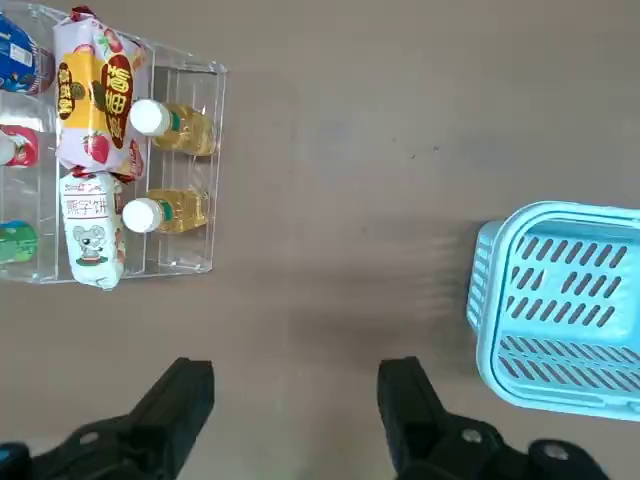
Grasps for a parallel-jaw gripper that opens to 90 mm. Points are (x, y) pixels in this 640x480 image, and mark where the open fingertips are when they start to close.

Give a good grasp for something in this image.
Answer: [[150, 148], [181, 102]]

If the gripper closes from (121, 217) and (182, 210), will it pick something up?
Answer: Yes

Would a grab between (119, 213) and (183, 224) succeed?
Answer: Yes

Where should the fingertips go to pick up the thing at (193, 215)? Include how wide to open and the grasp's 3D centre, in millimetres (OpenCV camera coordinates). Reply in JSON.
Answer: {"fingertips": [[140, 188], [142, 239]], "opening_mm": 64, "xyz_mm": [-228, -38, 482]}

